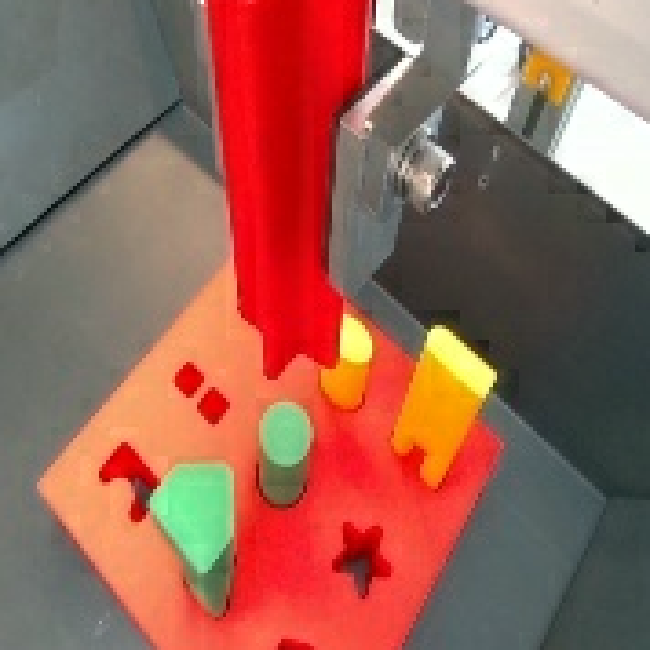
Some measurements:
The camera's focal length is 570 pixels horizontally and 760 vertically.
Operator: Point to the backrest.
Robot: No backrest in view.
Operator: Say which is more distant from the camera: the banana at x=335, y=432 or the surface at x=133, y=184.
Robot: Not in the image.
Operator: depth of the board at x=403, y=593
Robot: 36.6 cm.
